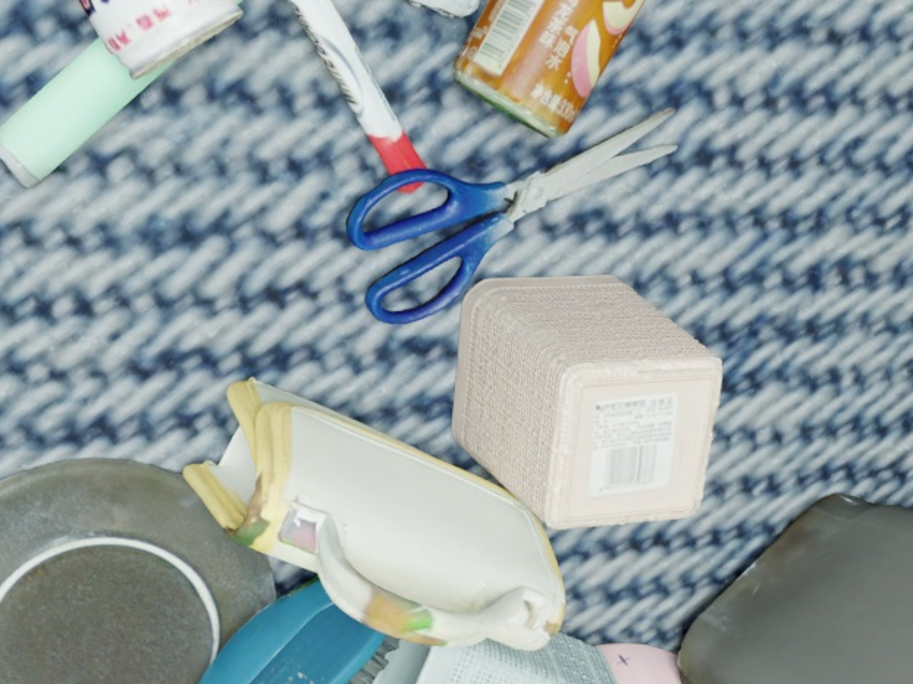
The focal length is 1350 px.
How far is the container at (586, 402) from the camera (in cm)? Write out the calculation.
Edges: (453, 402), (718, 402)
Physical size ≈ 12.3 cm
Size in pixels = 718 − 453 = 265 px
Depth = focal length × physical size / size in pixels = 1350 × 12.3 / 265 = 62.7 cm
